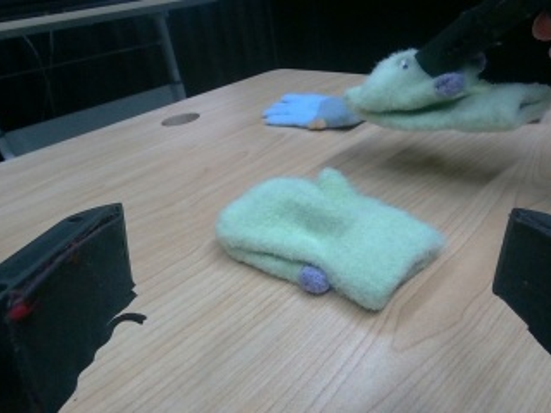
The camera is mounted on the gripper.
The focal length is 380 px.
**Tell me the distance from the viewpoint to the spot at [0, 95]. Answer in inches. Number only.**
56.2

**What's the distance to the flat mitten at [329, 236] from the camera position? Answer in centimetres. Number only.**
19.1

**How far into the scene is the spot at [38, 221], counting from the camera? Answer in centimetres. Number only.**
29.4

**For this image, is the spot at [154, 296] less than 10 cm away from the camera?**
no

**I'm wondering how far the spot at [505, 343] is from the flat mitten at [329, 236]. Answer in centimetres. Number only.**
8.7

